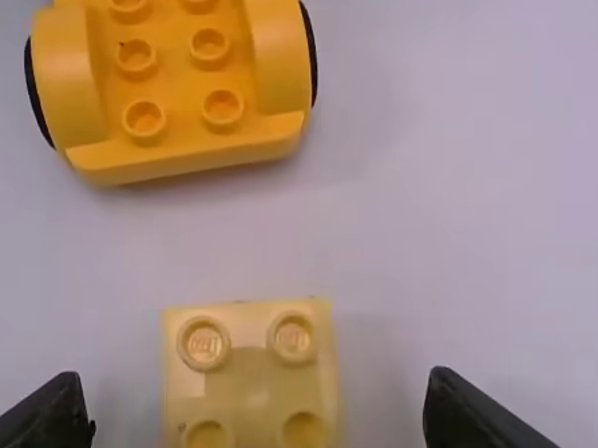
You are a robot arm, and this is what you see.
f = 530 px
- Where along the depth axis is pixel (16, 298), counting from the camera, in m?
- 0.112m
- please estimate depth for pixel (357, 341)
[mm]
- 117mm
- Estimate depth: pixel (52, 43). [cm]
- 9.6cm
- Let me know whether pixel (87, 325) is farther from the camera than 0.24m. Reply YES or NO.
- NO
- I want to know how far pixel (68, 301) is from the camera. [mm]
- 113mm
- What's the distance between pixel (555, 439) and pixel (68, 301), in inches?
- 4.3in
